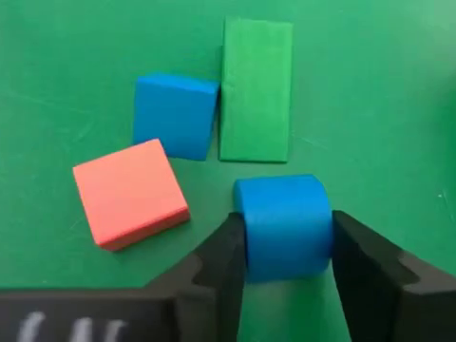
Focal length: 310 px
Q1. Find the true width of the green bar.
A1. 29 millimetres.

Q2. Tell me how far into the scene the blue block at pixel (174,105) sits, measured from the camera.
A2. 115 millimetres.

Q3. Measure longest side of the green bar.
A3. 59 millimetres.

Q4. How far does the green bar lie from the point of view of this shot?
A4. 128 millimetres.

